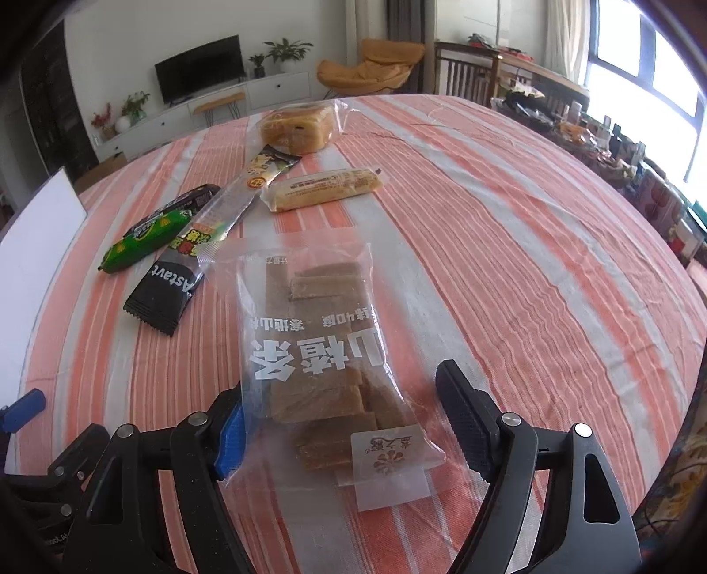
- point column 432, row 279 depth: 15.6 cm
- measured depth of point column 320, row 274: 12.3 cm
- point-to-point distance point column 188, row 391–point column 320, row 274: 9.3 cm
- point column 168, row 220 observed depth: 18.3 cm
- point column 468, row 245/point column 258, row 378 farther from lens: point column 468, row 245
